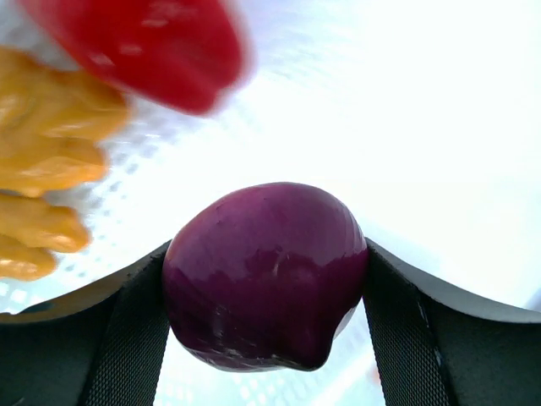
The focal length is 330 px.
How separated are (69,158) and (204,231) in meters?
0.119

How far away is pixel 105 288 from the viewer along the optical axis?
89 millimetres

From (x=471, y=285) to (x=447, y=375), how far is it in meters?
0.581

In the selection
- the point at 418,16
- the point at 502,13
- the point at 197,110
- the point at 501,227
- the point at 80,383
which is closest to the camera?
the point at 80,383

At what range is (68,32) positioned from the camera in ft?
0.393

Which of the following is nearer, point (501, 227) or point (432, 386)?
point (432, 386)

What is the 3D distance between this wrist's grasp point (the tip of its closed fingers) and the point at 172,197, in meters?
0.114

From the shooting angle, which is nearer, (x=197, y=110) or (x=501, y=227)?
(x=197, y=110)

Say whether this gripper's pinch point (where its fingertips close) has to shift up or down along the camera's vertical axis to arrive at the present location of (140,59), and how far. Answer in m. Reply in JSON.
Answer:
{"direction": "up", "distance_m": 0.078}

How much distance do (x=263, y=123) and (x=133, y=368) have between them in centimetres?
19.4

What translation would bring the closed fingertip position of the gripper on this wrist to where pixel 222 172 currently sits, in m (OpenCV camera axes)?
(-0.036, -0.043, 0.096)

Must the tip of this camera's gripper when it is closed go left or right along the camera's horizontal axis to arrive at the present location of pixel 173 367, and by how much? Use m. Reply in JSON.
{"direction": "left", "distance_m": 0.030}

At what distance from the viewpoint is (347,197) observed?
0.319 m

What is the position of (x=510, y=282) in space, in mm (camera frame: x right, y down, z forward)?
(458, 147, 630)

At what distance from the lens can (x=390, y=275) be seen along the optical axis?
0.100m

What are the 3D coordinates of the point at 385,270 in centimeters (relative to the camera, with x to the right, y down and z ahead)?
(3.5, 2.0, 10.4)

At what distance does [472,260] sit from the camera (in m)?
0.509

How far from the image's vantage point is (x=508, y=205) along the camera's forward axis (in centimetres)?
48.6

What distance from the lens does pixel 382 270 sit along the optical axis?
0.346ft

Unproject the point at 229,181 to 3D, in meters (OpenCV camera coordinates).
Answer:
(-0.033, -0.018, 0.251)

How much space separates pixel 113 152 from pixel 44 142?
3.9cm

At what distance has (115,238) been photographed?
0.755 ft

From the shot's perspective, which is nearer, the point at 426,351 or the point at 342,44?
the point at 426,351

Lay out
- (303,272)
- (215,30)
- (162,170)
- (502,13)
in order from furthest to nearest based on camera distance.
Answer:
(502,13) > (162,170) > (215,30) > (303,272)

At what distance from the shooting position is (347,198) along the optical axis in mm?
320

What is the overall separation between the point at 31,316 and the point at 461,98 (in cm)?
38.8

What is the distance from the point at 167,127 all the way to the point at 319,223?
15.0 centimetres
